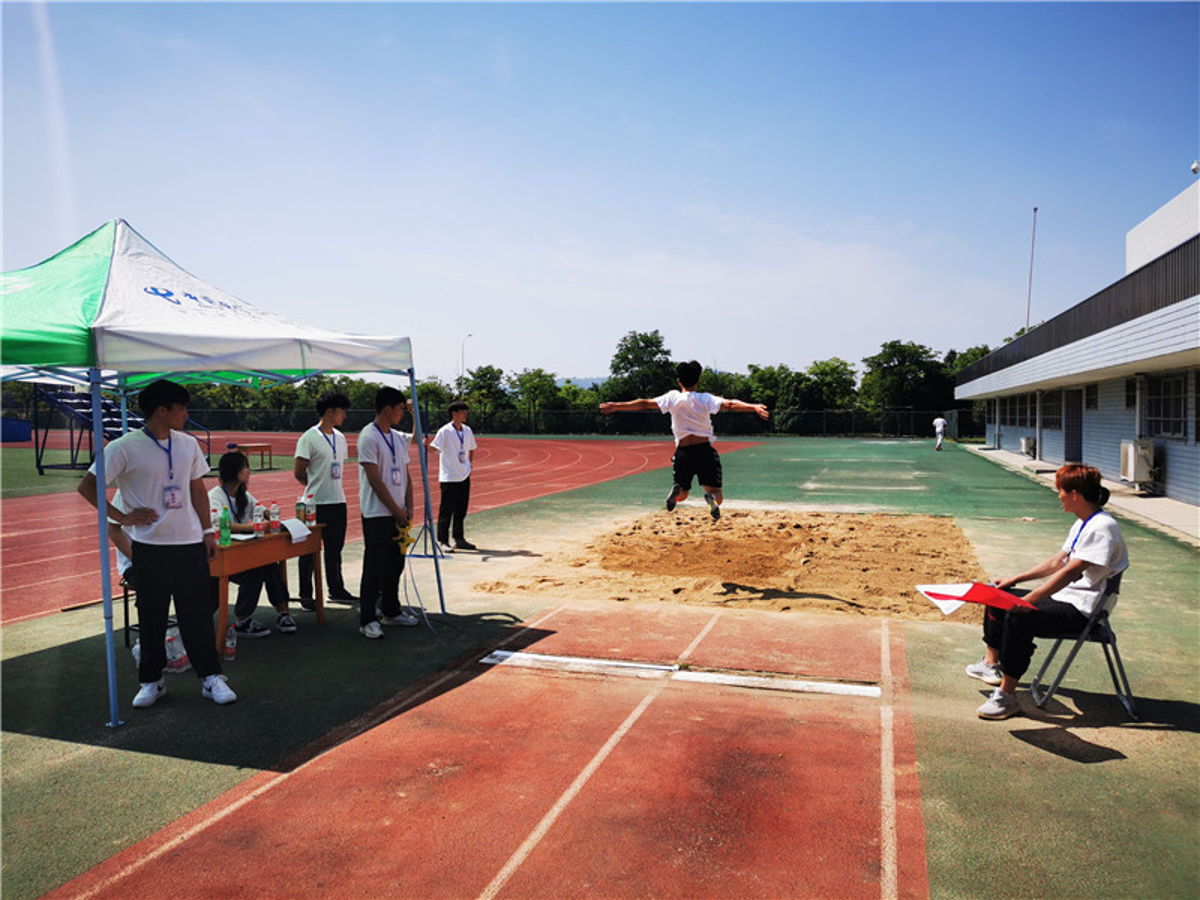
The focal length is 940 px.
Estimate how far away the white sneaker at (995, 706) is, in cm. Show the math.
Opposite edges: (977, 708), (1020, 708)
True size parallel to the image plane ≈ 22.4 cm
Size in pixels = 1020 - 977 = 43 px
Depth = focal length × true size / size in pixels = 940 × 22.4 / 43 = 489.7 cm
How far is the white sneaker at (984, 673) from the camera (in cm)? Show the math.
Opposite edges: (967, 665), (1002, 679)
True size parallel to the image plane ≈ 22.3 cm
Size in pixels = √((1002 - 967)² + (679 - 665)²) = 38 px
Depth = focal length × true size / size in pixels = 940 × 22.3 / 38 = 551.6 cm
